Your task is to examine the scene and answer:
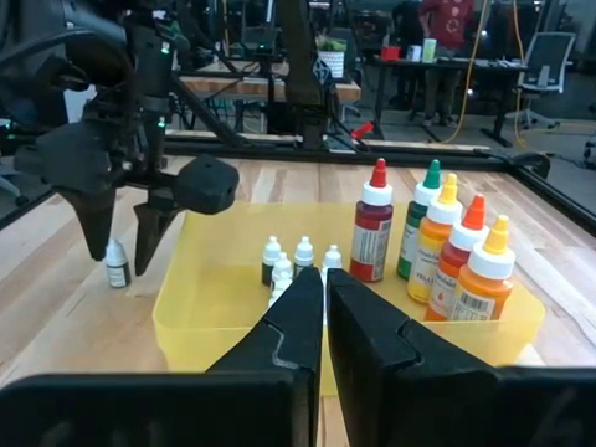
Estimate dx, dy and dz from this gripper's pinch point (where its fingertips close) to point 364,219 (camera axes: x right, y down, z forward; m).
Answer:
(0.052, -0.022, 0.265)

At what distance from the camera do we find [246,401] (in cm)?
3.5

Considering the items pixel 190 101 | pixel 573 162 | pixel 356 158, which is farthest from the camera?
pixel 573 162

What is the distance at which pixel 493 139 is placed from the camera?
4399 mm

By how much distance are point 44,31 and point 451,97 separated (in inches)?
182.62

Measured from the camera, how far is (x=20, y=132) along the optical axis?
0.748 metres

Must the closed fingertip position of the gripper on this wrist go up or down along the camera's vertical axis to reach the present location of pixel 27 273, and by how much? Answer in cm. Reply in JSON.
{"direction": "down", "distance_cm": 3.1}

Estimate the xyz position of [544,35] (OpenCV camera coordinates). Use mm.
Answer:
(2472, -1886, 4045)

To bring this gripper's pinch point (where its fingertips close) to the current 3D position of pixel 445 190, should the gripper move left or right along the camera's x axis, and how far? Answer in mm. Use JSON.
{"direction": "right", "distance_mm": 116}

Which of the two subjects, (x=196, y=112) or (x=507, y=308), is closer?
(x=507, y=308)

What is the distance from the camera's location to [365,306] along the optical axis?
8.3 centimetres

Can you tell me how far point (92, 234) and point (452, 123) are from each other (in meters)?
4.872

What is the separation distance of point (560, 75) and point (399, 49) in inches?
66.35

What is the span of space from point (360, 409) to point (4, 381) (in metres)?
0.297

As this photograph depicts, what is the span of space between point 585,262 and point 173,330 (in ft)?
1.521

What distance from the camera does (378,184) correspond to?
0.368 metres

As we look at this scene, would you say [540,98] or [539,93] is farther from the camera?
[540,98]

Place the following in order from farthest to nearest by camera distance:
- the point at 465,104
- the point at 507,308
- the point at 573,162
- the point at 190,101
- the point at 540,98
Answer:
1. the point at 540,98
2. the point at 465,104
3. the point at 573,162
4. the point at 190,101
5. the point at 507,308

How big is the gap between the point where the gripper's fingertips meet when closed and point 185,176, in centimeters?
23.7

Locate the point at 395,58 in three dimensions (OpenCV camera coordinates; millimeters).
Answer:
(992, -1676, 4113)

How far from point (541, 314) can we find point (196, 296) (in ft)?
0.896

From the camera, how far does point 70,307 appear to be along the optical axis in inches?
13.56

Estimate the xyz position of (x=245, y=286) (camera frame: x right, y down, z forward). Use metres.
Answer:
(-0.051, 0.060, 0.389)

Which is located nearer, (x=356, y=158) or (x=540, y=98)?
(x=356, y=158)

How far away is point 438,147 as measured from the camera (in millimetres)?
836

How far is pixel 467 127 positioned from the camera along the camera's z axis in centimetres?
480.0

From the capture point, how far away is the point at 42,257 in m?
0.412
